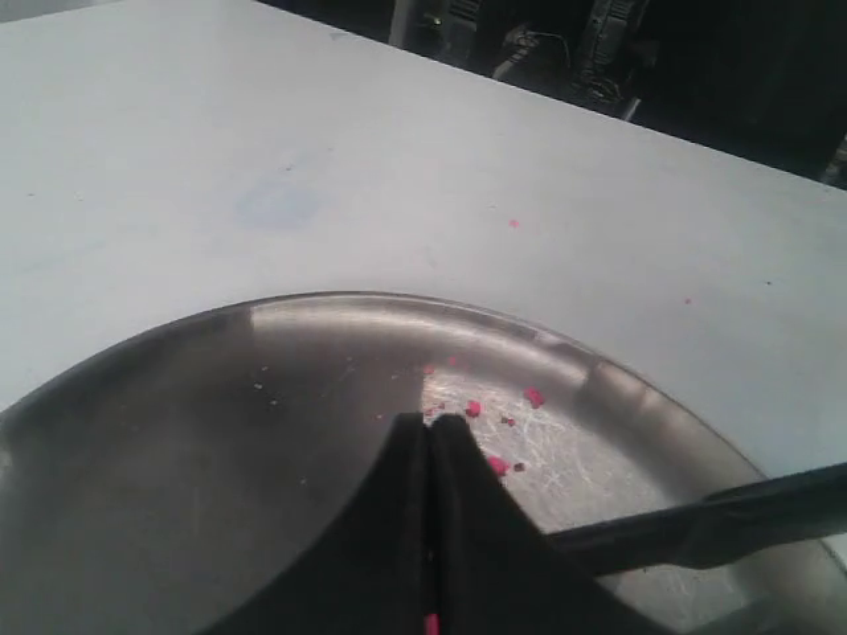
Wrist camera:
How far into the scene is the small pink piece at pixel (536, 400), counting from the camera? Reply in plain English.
The distance between the camera and the small pink piece at pixel (536, 400) comes out to 26.0 cm.
